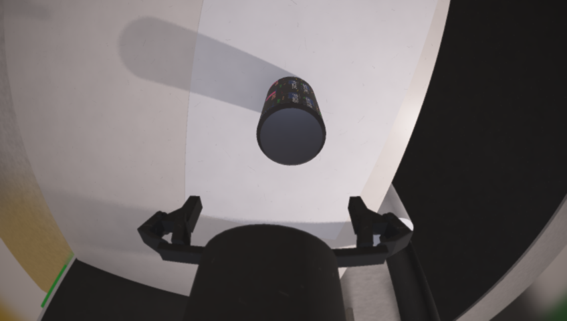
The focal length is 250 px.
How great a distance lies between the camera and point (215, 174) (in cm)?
40.2

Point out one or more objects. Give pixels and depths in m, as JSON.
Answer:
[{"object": "can", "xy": [291, 123], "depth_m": 0.222}]

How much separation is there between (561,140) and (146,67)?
734mm

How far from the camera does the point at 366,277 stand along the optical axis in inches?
66.17

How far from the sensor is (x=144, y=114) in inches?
13.66

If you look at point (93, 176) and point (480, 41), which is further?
point (480, 41)

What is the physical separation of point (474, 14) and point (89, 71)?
95.4 cm

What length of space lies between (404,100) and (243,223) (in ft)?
1.156

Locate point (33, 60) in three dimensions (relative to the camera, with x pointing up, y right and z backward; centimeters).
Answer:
(19.5, -48.8, -28.1)

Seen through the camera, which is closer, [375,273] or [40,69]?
[40,69]

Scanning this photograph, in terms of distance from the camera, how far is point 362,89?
12.72 inches

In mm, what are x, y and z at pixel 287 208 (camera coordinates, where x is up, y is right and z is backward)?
(-86, 7, -436)

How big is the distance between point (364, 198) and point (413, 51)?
0.847 ft

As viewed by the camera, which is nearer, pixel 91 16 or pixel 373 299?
pixel 91 16

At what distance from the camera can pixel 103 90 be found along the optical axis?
32.4 centimetres

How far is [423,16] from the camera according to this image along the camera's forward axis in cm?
26.2

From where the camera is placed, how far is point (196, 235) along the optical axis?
48.4cm

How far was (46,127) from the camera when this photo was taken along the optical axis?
1.170ft
